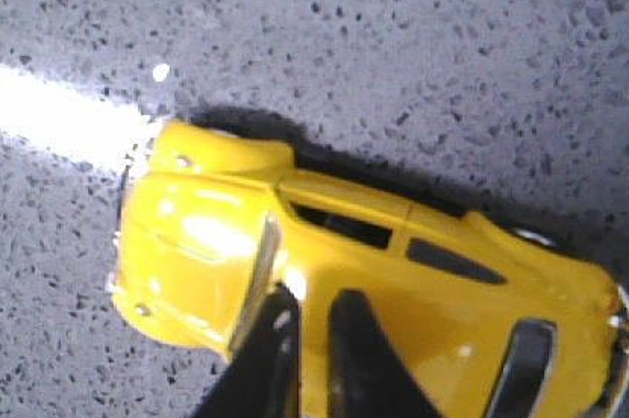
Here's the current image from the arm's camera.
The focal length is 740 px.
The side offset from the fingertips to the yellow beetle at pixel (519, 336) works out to 37 millimetres right.
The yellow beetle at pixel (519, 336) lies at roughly 131 millimetres from the camera.
